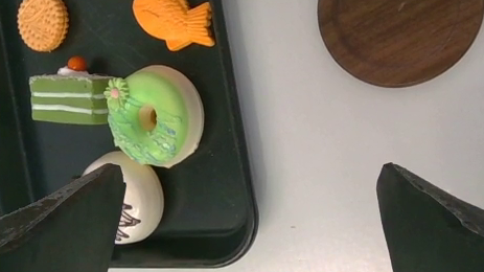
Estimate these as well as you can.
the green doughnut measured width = 7 cm.
